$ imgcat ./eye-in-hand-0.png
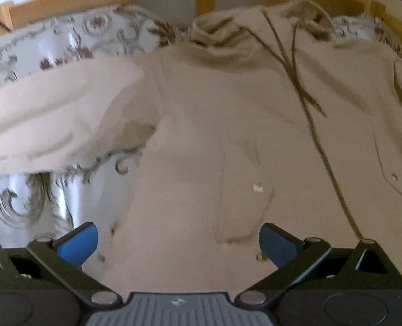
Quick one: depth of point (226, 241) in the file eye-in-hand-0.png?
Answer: about 0.270 metres
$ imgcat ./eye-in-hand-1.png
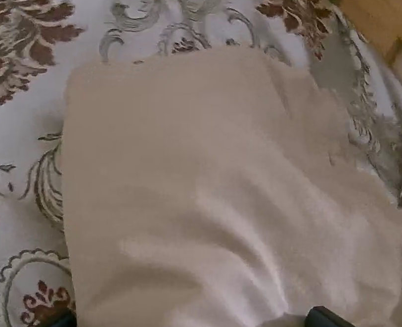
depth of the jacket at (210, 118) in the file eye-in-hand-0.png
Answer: about 0.394 metres
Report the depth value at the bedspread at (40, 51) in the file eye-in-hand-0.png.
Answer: about 0.353 metres
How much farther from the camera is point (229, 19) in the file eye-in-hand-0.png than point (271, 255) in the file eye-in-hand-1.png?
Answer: 0.315 metres
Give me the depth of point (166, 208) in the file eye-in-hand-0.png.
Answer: about 0.281 metres
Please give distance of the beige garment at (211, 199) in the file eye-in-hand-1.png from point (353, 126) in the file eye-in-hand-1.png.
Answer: about 0.297 metres
